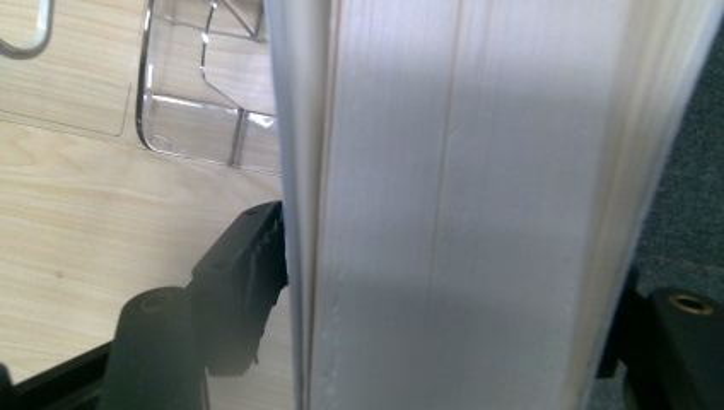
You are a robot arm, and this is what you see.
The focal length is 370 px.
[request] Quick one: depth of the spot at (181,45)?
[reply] Approx. 28.7 centimetres
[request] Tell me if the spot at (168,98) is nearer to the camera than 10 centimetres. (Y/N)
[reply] N
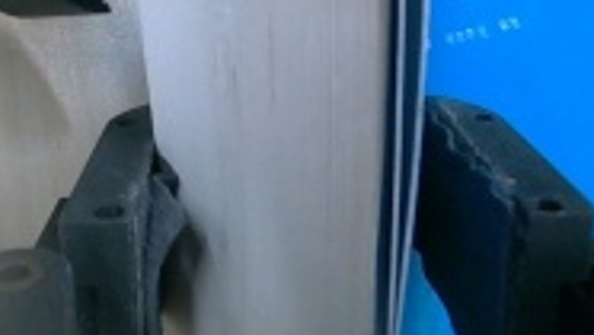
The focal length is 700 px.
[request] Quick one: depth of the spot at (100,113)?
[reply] Approx. 14.5 centimetres
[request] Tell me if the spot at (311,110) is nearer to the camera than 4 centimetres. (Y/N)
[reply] N
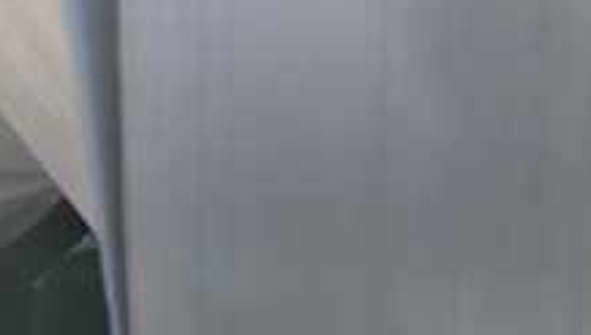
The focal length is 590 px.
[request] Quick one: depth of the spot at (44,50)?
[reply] Approx. 30.8 centimetres
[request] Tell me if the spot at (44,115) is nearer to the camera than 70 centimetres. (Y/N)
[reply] Y
